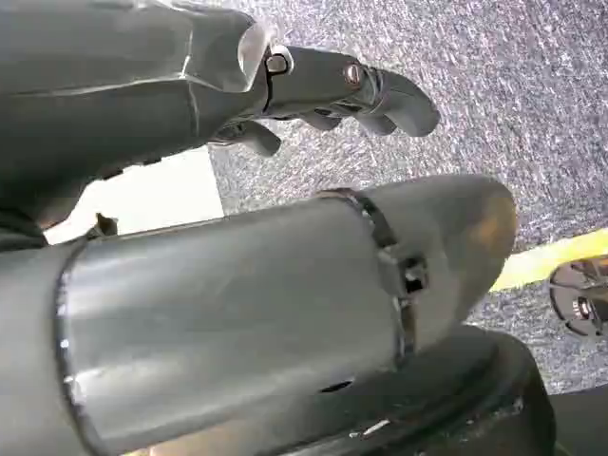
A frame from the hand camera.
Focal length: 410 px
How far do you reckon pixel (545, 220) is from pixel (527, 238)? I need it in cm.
roughly 3.5 centimeters

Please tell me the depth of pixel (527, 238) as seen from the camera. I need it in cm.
roughly 54.2 centimeters

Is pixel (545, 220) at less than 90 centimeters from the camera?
yes

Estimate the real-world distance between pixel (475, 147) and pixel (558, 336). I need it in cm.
roughly 28.7 centimeters

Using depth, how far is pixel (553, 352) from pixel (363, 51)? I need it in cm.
roughly 56.6 centimeters

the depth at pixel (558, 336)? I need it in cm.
roughly 53.0 centimeters

